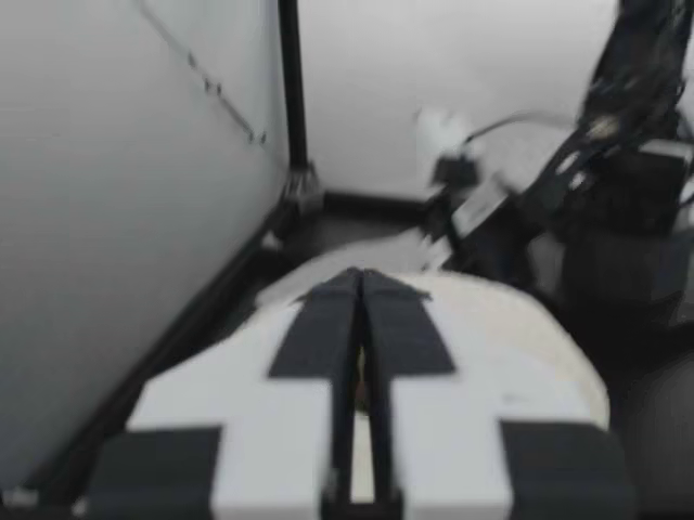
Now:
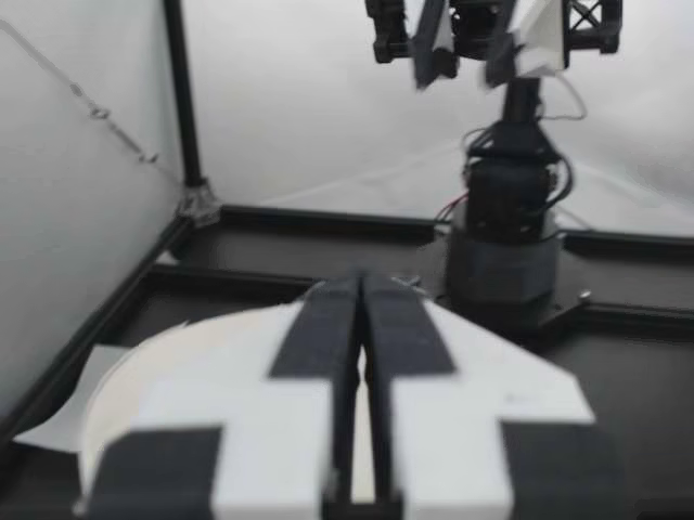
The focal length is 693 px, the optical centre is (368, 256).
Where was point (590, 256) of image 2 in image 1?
out of view
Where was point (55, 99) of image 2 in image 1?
[172, 70]
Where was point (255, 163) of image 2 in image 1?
[361, 148]
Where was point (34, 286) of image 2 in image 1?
[142, 261]
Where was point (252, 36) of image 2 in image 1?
[367, 15]
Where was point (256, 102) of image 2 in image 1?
[367, 85]
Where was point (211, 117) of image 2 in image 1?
[320, 100]
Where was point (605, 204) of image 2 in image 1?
out of view
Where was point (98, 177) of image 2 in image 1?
[208, 153]
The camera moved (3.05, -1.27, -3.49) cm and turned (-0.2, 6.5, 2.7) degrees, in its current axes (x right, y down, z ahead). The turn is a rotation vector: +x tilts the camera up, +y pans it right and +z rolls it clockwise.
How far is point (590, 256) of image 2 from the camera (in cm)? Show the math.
Match in image 1: out of view, so can't triangulate
Estimated depth ≈ 68.9 cm
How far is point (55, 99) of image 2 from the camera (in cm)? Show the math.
Match in image 1: (172, 70)
Lens distortion: small
Corrected for the turn = (172, 70) rotated by (0.2, -6.5, -2.7) degrees = (75, 72)
Shift in y = 72 - 99 = -27 px
Pixels from centre = 72 - 256 = -184 px
Depth = (focal length × move down - pixels from centre × move ahead) / shift = (693 × (-1.27) - (-184) × (-3.49)) / (-27) = (-880.11 - 642.16) / (-27) = -1522.27 / (-27) = 56.4 cm
